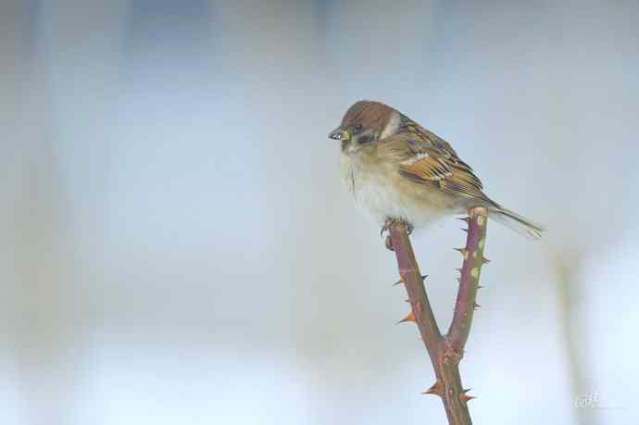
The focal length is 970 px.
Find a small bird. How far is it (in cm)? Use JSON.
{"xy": [410, 172], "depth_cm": 51.7}
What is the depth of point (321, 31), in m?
0.56
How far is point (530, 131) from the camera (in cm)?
53.6
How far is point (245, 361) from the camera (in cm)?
52.4
